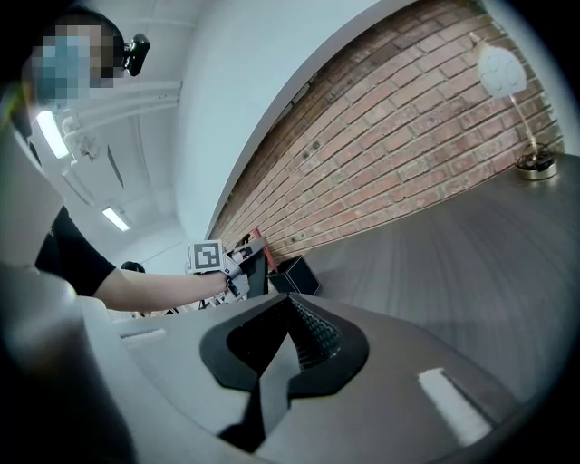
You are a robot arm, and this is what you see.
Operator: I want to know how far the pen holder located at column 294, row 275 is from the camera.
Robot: Estimated at 35 cm.
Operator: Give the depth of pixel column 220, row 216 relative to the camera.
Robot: 150 cm from the camera.
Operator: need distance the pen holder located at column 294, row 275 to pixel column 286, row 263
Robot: Roughly 7 cm in a straight line.
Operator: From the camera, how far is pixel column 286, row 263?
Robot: Estimated at 41 cm.
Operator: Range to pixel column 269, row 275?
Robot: It's 38 cm away.
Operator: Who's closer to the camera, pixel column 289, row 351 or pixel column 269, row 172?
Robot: Pixel column 289, row 351 sits closer.
